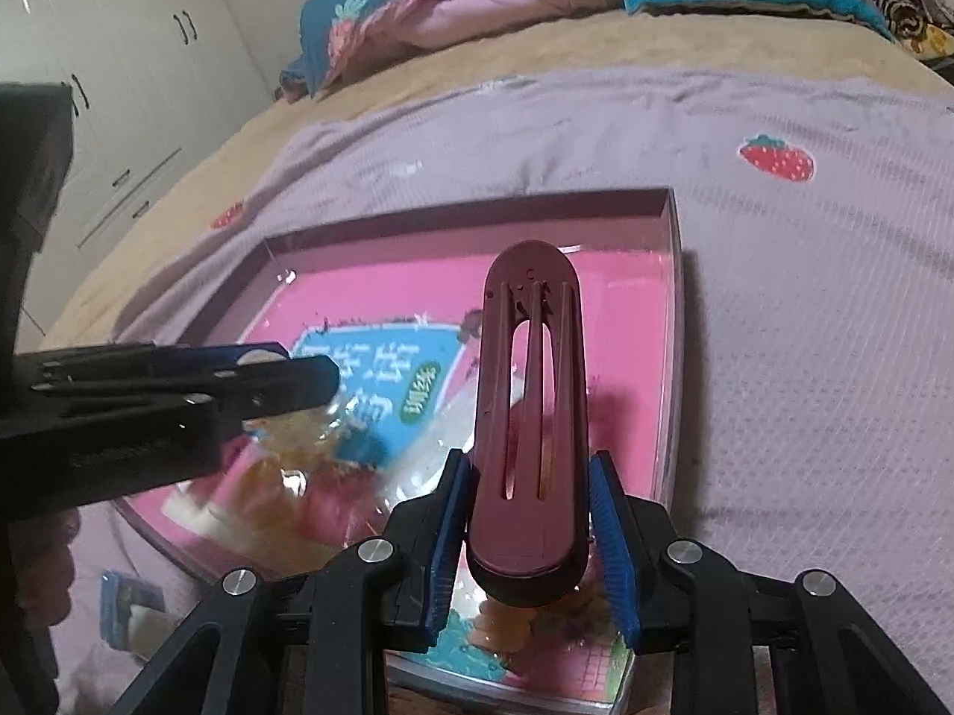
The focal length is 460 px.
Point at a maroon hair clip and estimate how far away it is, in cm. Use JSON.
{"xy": [530, 529], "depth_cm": 9.8}
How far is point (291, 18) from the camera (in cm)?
178.1
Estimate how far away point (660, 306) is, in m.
0.210
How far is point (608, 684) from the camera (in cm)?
10.8
